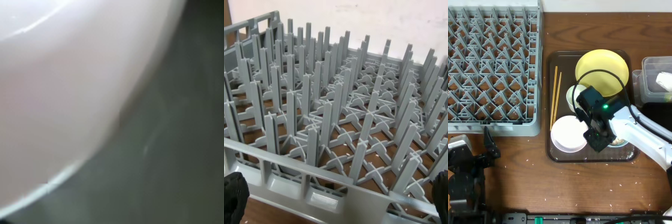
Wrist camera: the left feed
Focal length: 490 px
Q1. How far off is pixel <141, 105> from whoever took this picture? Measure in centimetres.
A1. 12.0 cm or so.

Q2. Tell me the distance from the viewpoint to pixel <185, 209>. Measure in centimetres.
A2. It's about 13.2 cm away.

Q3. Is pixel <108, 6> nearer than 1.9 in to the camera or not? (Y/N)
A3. N

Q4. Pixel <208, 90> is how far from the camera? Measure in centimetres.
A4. Looks like 11.5 cm.

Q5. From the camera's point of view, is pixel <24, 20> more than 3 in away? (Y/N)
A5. Y

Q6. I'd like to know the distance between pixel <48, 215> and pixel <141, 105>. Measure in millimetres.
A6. It comes to 44 mm.

